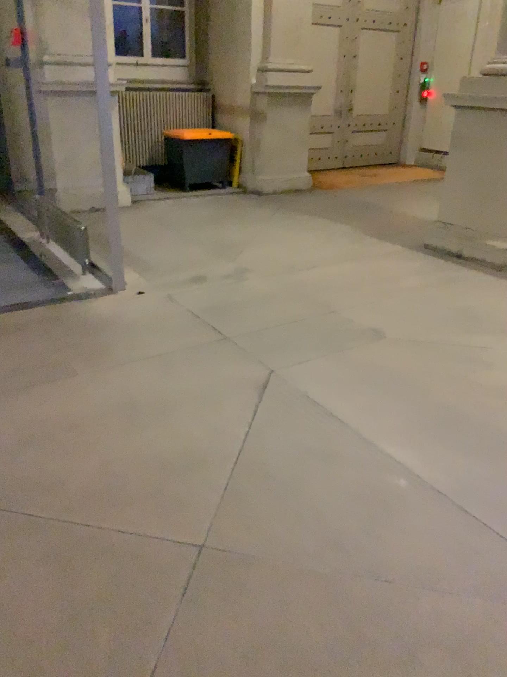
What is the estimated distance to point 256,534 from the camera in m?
1.90

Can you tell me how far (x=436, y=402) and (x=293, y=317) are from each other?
1.18 m

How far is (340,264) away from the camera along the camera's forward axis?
183 inches

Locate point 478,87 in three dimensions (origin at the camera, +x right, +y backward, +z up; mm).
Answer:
(1856, -4633, 2003)

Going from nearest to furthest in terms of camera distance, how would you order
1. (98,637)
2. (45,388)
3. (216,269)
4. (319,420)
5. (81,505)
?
1. (98,637)
2. (81,505)
3. (319,420)
4. (45,388)
5. (216,269)

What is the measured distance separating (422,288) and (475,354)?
1.07 m

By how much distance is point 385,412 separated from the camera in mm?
2609

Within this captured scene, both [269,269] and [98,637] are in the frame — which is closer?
[98,637]

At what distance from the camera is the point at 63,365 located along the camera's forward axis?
2.95m

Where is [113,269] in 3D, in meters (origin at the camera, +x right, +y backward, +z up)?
(-0.97, -3.95, 0.43)

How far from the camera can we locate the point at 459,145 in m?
4.83

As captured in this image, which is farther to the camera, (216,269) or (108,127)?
(216,269)

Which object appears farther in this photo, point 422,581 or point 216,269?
point 216,269

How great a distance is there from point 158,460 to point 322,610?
89cm

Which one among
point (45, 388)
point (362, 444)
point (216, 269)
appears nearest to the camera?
point (362, 444)

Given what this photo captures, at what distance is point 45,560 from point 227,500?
634 millimetres

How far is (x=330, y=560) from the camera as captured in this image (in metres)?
1.80

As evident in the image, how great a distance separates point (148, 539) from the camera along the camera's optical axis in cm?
186

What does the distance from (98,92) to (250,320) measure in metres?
1.69

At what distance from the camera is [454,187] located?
16.2ft

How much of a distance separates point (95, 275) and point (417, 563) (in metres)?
3.22

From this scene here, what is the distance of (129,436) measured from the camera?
7.83ft

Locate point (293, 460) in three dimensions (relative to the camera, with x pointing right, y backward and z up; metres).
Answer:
(0.16, -2.27, -0.52)
